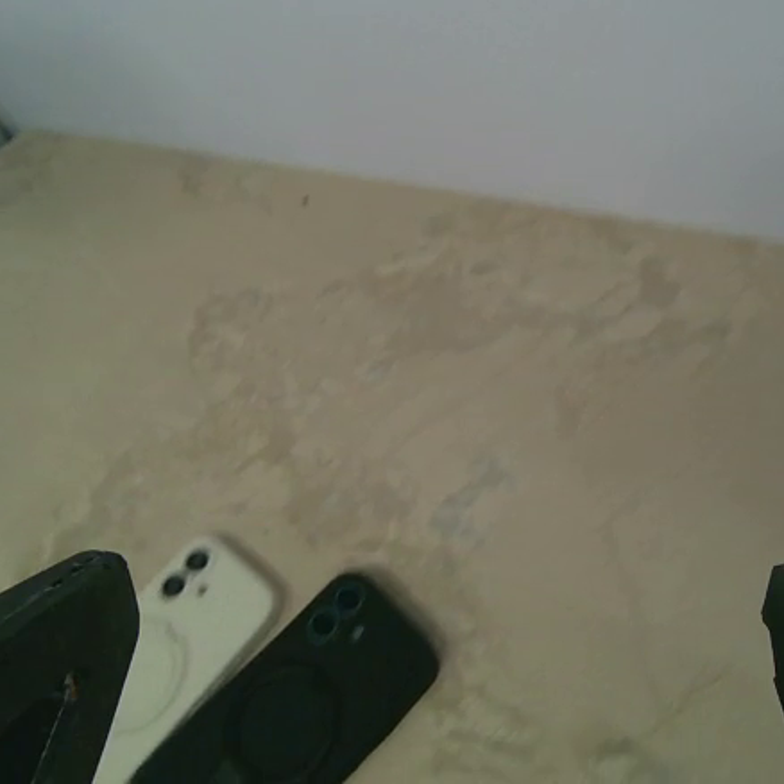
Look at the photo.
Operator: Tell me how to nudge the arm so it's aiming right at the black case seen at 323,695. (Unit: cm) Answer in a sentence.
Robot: The horizontal and vertical correction to target the black case seen at 323,695 is 6.1 centimeters to the left and 22.6 centimeters down.
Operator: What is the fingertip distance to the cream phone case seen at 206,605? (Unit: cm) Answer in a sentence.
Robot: Distance from the claw tips to the cream phone case seen at 206,605 is estimated at 33.0 centimeters.
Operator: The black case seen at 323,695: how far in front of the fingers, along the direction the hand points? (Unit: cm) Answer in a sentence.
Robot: In the gripper's forward direction, the gap from the tips to the black case seen at 323,695 measures 15.8 centimeters.
